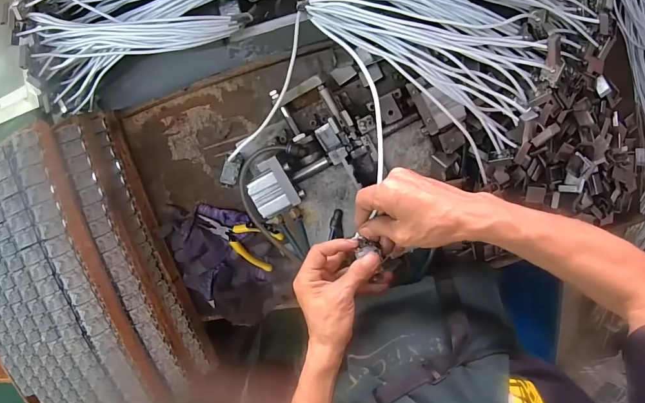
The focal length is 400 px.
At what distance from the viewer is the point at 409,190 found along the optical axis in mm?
363

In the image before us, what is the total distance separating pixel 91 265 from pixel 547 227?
0.532m

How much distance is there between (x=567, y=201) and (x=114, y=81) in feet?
2.516

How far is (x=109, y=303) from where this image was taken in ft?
1.547

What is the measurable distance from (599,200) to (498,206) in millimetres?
344

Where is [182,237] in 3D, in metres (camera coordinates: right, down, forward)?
(-0.224, 0.056, 0.609)

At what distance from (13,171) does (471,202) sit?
540 millimetres

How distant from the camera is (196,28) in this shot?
48.2cm

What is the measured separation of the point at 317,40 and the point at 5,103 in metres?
0.659

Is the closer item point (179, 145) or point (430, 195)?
point (430, 195)

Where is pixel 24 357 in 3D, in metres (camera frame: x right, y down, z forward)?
(-0.490, 0.254, 0.484)

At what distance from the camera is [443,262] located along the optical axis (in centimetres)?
57.5

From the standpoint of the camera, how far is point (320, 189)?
0.539 meters

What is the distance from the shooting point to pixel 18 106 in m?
0.607

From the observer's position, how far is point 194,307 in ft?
2.197

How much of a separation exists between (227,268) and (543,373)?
1.638ft

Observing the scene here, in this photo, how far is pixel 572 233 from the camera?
12.29 inches

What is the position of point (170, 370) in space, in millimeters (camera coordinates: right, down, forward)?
(-233, 264, 548)

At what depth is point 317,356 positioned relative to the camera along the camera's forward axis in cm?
40.4
